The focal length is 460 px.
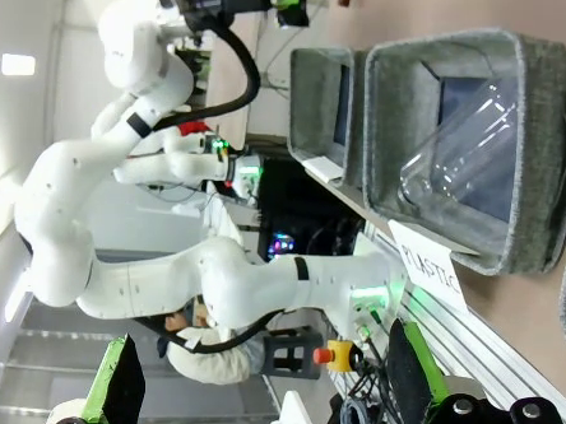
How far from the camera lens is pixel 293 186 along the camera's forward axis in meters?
2.04

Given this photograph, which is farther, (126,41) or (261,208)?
(261,208)

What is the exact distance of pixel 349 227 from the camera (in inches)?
100.35

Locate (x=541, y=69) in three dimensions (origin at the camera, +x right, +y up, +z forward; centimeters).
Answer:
(21.8, 12.0, 33.8)

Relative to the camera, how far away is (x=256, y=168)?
6.436 feet

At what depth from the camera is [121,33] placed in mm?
671

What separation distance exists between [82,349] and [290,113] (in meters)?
3.52

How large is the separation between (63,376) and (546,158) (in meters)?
3.77

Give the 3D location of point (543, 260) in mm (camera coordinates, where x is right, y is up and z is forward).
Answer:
(255, -44, 405)

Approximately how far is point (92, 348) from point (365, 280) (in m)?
3.49

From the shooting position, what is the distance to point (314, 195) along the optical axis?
2.12 m

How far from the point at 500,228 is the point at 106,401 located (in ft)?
1.57

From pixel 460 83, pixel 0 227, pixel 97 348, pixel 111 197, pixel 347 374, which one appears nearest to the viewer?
pixel 460 83

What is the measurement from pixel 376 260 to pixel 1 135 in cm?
369.8

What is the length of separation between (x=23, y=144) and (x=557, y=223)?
471.8 centimetres

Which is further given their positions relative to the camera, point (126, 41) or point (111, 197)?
point (111, 197)

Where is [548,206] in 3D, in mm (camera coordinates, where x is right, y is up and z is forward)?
(244, 7, 380)

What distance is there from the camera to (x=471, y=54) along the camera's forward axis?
481 mm

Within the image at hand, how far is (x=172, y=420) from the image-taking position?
311.4cm

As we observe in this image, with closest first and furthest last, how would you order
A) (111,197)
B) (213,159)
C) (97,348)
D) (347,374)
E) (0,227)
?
(347,374), (213,159), (0,227), (97,348), (111,197)

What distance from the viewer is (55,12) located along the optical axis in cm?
484.6

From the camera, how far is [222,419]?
3.24m

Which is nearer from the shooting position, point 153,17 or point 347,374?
point 153,17
